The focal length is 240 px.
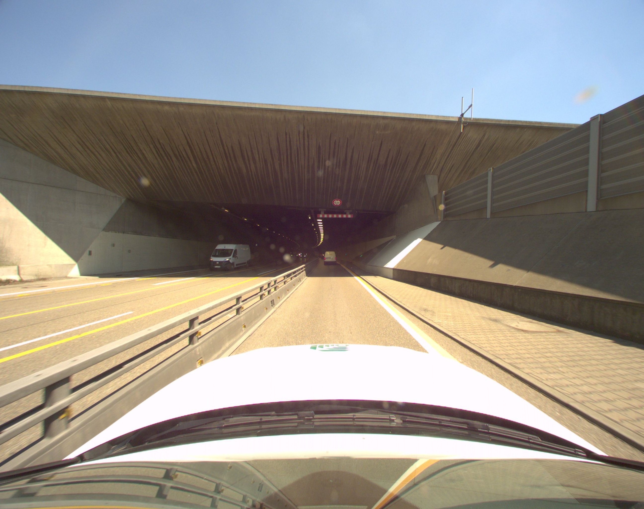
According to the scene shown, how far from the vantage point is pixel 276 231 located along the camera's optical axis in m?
41.2

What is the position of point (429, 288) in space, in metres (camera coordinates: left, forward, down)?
(-4.35, 10.21, 1.48)

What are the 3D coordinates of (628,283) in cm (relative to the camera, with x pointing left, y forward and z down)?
(-574, 457, 56)

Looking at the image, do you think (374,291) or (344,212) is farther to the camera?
(344,212)

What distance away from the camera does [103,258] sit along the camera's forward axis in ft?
56.2

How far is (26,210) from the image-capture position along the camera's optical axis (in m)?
14.6

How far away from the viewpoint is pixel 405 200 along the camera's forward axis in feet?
61.4

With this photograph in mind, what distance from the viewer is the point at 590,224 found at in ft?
20.8

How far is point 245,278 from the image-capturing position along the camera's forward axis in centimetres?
1566

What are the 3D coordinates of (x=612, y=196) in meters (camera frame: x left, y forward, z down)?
(-7.44, 6.27, -1.45)

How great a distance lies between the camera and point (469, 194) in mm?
12264

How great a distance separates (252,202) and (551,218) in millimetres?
17432

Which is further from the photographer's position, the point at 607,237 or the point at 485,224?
the point at 485,224

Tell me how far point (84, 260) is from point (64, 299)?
9644 millimetres

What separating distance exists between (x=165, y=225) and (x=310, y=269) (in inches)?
603

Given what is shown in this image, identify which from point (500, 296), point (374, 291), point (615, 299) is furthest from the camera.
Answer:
point (374, 291)

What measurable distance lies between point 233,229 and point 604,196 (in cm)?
4048

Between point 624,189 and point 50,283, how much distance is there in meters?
23.6

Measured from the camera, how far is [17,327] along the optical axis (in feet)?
17.4

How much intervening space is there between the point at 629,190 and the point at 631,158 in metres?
0.79

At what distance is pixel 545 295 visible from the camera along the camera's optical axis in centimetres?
582

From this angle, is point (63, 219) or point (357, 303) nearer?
point (357, 303)

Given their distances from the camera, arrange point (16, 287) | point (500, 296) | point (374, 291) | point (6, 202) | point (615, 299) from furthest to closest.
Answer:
1. point (6, 202)
2. point (16, 287)
3. point (374, 291)
4. point (500, 296)
5. point (615, 299)
